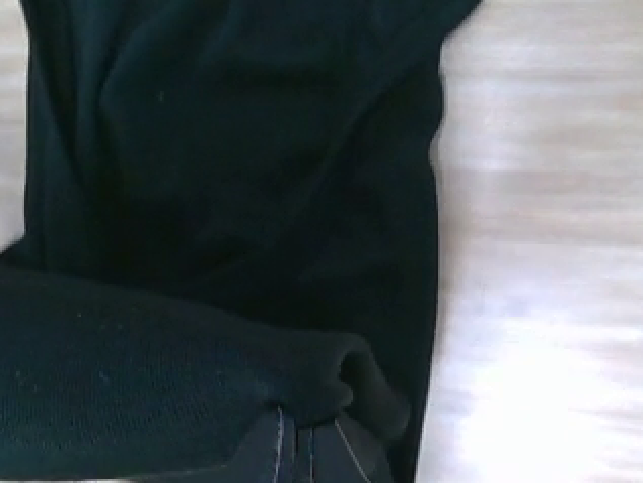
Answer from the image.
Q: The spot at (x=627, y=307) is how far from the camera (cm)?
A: 27.4 centimeters or so.
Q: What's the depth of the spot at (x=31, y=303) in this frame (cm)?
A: 18.7 centimeters from the camera.
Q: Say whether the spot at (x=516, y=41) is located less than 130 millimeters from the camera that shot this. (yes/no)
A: no
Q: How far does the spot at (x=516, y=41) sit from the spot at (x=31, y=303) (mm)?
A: Estimated: 178 millimeters.
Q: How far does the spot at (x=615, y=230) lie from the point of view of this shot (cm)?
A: 27.1 centimeters.
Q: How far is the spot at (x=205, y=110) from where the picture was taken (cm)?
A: That's 30.8 centimeters.
